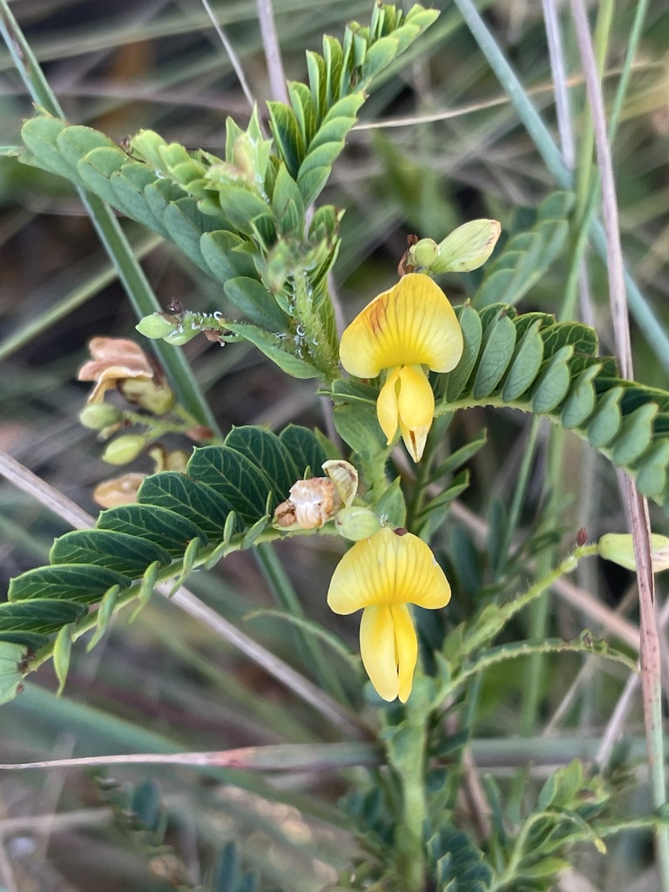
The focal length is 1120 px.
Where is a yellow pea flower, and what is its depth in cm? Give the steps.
Location: (405, 354)
Endpoints: (410, 273), (414, 460)
Size in the image = √((414 − 410)² + (460 − 273)²) = 187 px
True size ≈ 1.4 cm
Distance from the camera = focal length × true size / size in the image = 1120 × 1.4 / 187 = 8.4 cm
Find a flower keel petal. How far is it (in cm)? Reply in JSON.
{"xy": [380, 651], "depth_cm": 8.8}
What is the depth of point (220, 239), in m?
0.081
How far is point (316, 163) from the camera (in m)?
0.078
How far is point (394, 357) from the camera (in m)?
0.087
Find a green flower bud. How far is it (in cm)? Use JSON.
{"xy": [467, 247], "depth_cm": 8.7}
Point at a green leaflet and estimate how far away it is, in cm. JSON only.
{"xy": [66, 584], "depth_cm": 8.5}
